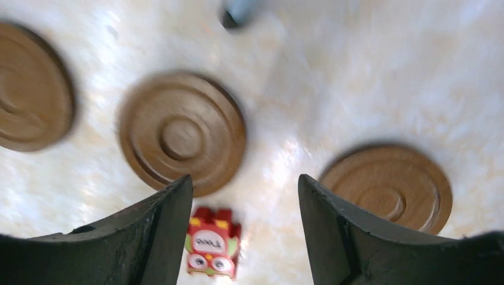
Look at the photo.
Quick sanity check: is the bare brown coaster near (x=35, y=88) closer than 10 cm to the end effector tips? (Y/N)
N

